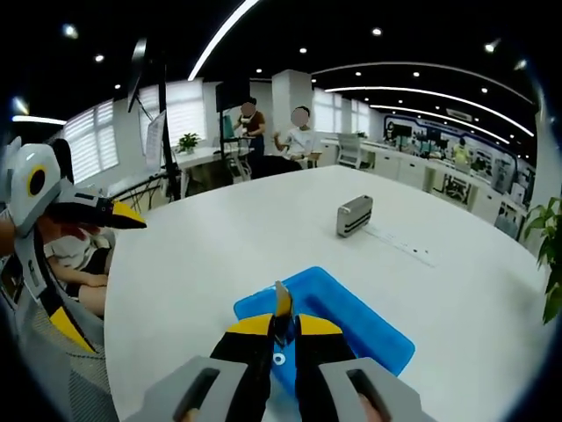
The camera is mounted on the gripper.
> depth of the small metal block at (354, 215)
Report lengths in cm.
36.9 centimeters from the camera.
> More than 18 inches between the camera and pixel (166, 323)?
no
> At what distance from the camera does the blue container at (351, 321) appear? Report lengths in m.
It's roughly 0.189 meters from the lens.
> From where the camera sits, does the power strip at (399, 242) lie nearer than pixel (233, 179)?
yes
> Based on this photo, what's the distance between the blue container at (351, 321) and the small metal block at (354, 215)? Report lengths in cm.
It's about 23.3 centimeters.
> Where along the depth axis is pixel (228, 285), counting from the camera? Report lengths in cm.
27.3 centimeters from the camera.
